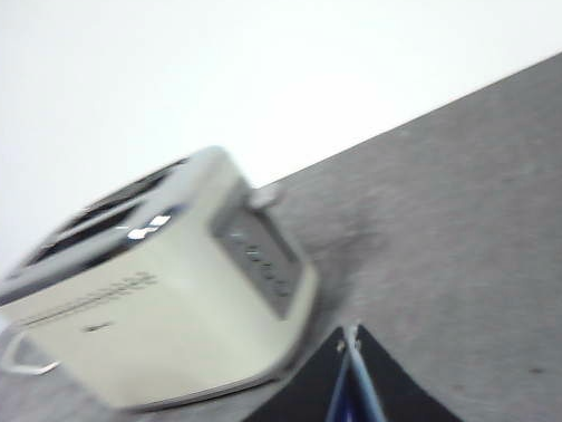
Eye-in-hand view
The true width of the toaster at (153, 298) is 25cm.
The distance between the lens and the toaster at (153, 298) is 38cm.
